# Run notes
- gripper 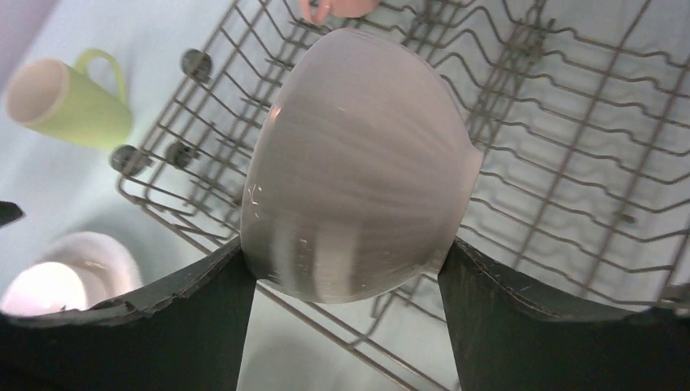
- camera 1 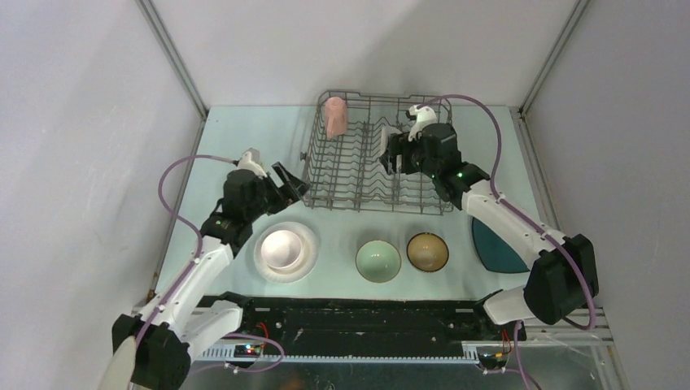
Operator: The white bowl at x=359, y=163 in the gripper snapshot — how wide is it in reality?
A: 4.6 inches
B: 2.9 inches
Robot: B
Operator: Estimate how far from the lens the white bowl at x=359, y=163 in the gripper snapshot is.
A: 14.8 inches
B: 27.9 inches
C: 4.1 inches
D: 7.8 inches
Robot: C
